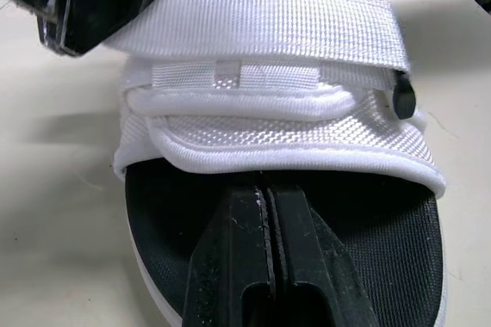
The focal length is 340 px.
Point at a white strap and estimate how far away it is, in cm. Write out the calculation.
Position in the image: (245, 14)
Edge pixels: (143, 12), (396, 23)
Apparent size = sqrt((396 - 143)**2 + (23 - 12)**2) = 253 px
Actual size ~ 7.2 cm
Depth = focal length * actual size / apparent size = 340 * 7.2 / 253 = 9.7 cm
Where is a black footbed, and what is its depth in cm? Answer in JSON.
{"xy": [382, 216], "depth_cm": 10.2}
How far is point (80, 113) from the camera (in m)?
0.17
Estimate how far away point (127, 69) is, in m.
0.10
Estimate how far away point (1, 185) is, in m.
0.14
